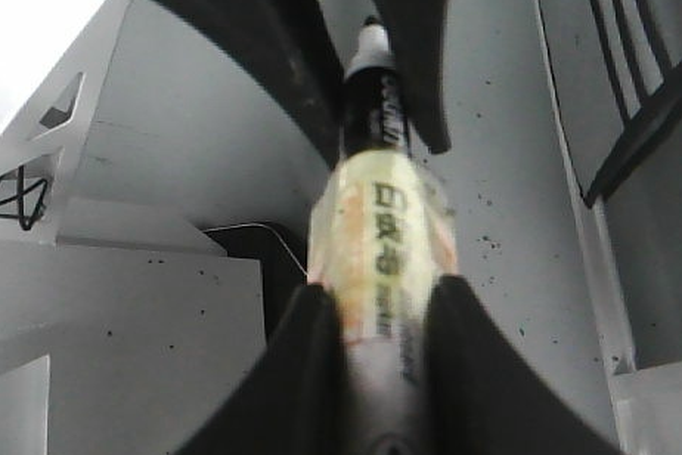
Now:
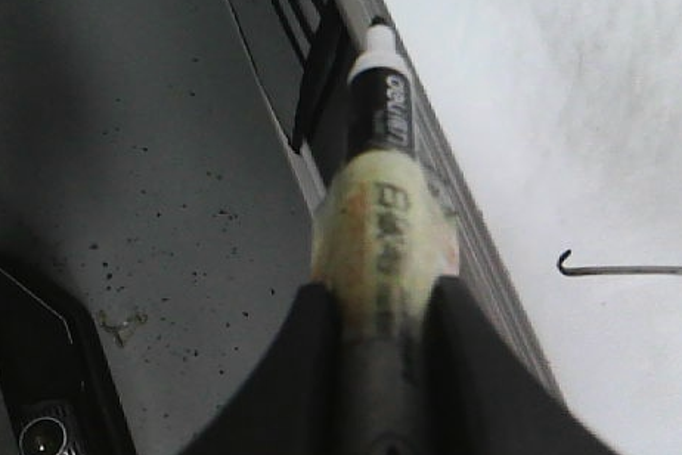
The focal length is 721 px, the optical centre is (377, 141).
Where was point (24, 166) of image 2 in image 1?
[319, 154]
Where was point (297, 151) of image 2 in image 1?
[589, 205]
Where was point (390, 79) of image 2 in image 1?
moved
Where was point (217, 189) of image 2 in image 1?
[485, 214]
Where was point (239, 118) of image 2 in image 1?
[520, 148]
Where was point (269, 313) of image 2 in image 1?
hidden
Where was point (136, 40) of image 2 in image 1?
hidden
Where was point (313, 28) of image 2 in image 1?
[650, 89]
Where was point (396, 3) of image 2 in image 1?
out of view
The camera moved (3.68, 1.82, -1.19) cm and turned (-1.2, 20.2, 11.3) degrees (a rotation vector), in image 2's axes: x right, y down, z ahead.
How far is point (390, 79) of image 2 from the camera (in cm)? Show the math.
Match in image 1: it moved, so can't triangulate
Estimated depth ≈ 15.2 cm
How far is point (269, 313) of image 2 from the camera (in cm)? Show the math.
Match in image 1: hidden, so can't triangulate
Estimated depth ≈ 106.2 cm
